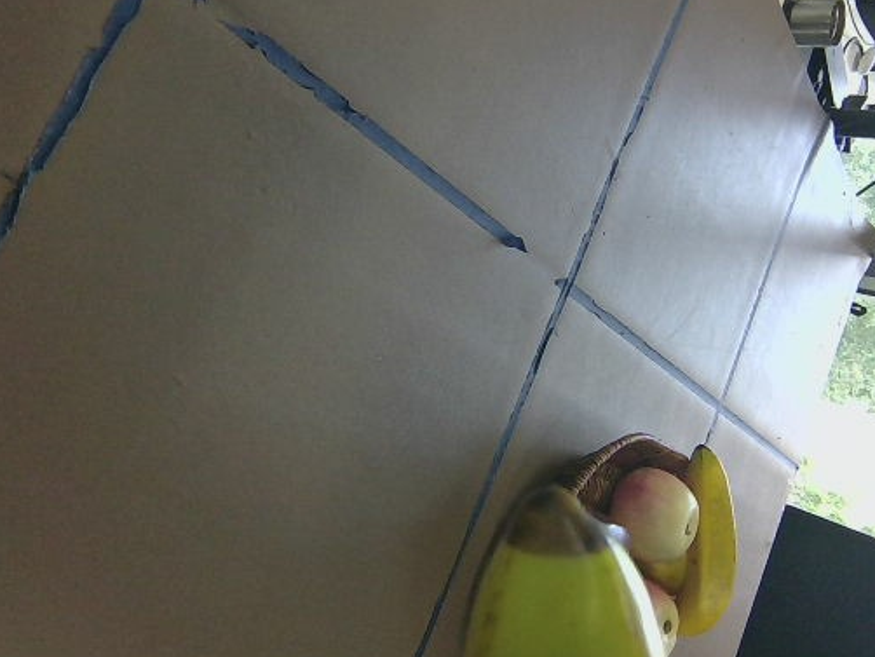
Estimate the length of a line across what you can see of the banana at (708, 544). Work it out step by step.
True span ≈ 16.5 cm
Edge pixels: (705, 631), (713, 453)
Span in the image = √((713 − 705)² + (631 − 453)²) = 178 px
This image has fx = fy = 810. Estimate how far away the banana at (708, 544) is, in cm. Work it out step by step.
Distance = focal length × true span ÷ span in the image = 810 × 16.5 ÷ 178 = 75.1 cm
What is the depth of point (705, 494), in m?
0.763
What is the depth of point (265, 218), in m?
0.413
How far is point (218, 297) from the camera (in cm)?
40.2
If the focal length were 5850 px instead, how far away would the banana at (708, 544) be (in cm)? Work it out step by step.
Distance = focal length × true span ÷ span in the image = 5850 × 16.5 ÷ 178 = 542.3 cm
